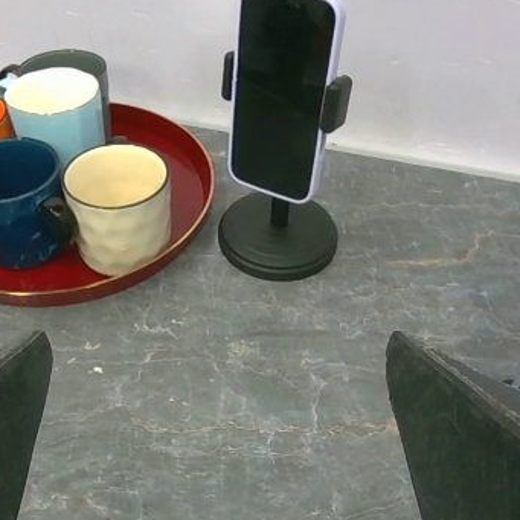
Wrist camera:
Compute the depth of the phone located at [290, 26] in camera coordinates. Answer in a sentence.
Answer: In camera coordinates, the phone located at [290, 26] has a depth of 387 millimeters.
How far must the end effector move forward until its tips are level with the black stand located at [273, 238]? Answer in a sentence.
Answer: The axial distance from the jaws to the black stand located at [273, 238] is 293 millimeters.
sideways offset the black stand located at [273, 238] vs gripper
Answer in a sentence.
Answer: The side-to-side move that centers the gripper on the black stand located at [273, 238] is 49 millimeters to the right.
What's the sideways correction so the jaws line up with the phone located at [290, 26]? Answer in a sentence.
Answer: The horizontal offset in the image from the tool tip to the phone located at [290, 26] is 47 millimeters to the right.
